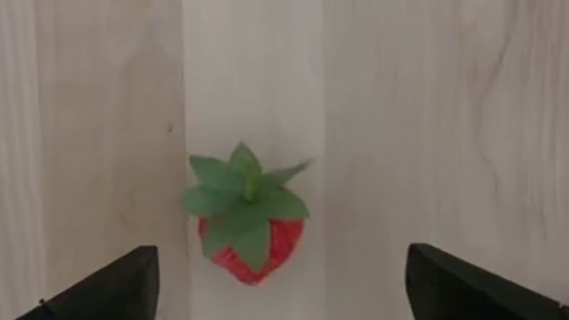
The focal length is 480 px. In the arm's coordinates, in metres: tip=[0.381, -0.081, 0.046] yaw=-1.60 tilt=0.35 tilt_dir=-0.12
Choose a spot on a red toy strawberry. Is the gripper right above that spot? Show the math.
Red toy strawberry: at (251, 215)
Spot straight below the gripper: (270, 248)
Gap right in the image ≈ -0.004 m
Gap up in the image ≈ 0.009 m
Image right, in the arm's axes = (cos(yaw), sin(yaw)) = (cos(-1.60), sin(-1.60)) = (-0.029, -1.000)
Image up, in the arm's axes = (-sin(yaw), cos(yaw)) = (1.000, -0.029)
Move = gap right * image right + gap up * image up = -0.004 * (-0.029, -1.000) + 0.009 * (1.000, -0.029) = (0.009, 0.004) m
Target = tip + move = (0.381, -0.081) + (0.009, 0.004) = (0.390, -0.077) m
Length of the move = sqrt(0.009^2 + 0.004^2) = 0.010 m
Lined up (within 0.02 m)? 0.010 < 0.02, so yes
